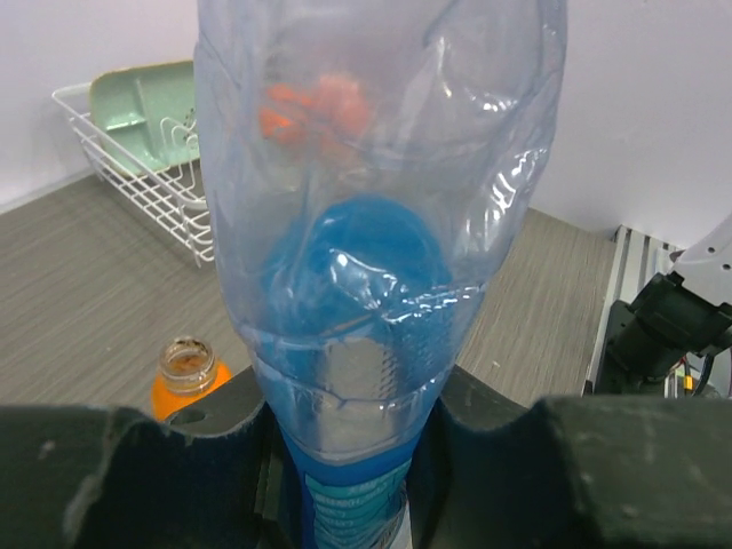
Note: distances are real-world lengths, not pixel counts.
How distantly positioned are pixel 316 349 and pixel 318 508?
3.6 centimetres

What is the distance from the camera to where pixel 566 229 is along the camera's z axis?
733 millimetres

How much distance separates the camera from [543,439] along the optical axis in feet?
0.115

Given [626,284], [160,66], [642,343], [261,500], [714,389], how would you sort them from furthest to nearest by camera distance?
[626,284] → [160,66] → [714,389] → [642,343] → [261,500]

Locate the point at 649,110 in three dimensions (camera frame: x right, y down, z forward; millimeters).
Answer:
(406, -240, 639)

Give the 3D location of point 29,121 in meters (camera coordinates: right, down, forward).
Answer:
(-0.430, -0.197, 0.565)

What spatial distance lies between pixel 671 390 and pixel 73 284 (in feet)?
2.278

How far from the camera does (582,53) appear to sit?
25.16 inches

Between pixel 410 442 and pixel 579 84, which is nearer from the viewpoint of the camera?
pixel 410 442

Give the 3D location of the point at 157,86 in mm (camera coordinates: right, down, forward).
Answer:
(-276, -251, 586)

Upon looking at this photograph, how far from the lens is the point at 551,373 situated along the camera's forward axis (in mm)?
508

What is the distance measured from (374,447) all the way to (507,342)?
0.485 m

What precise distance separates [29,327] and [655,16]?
32.20 inches

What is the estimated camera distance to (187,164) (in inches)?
26.14

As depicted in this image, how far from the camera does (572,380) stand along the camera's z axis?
1.659 feet

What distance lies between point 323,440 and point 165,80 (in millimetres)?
644

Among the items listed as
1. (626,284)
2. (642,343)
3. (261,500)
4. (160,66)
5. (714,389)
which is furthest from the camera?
(626,284)

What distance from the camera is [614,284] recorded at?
64.4 centimetres

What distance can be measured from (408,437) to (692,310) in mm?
459

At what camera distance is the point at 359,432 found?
0.075 m

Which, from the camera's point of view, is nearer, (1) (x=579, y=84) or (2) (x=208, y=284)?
(2) (x=208, y=284)

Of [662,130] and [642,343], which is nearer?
[642,343]

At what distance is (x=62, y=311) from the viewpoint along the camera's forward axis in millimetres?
462
